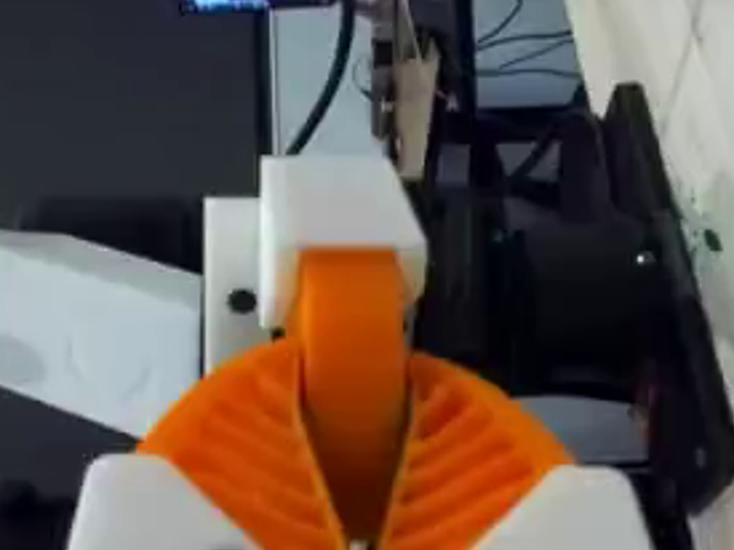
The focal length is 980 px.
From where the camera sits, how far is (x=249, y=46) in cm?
221.7

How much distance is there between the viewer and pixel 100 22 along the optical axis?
2.231 metres

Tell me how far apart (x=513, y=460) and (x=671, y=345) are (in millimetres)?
274

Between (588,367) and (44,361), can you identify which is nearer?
(44,361)

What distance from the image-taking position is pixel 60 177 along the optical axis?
2.119 metres

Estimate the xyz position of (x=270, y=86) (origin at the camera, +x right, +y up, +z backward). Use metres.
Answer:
(-0.213, 0.416, -2.172)

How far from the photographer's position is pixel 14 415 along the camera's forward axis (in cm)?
198.1

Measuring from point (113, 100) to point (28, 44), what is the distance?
247mm

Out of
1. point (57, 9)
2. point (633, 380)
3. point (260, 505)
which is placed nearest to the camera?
point (260, 505)

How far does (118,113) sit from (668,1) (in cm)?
186.4

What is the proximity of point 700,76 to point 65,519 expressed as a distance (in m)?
1.630

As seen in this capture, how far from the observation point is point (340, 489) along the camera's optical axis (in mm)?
177

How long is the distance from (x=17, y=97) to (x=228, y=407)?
2181mm

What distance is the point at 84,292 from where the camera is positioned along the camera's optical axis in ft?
1.026

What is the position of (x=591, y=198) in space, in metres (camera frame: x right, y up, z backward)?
(0.117, 0.040, -0.518)

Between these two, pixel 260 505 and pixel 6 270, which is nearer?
pixel 260 505

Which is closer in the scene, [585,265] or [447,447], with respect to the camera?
[447,447]

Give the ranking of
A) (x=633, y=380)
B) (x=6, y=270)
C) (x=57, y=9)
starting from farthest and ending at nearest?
(x=57, y=9), (x=633, y=380), (x=6, y=270)

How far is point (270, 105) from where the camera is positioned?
2.162 meters

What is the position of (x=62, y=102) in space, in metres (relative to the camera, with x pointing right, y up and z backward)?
(-0.677, 0.383, -2.170)

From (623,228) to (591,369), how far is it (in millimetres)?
65

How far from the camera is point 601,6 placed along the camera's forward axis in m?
0.545

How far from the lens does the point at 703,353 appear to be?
0.405 m
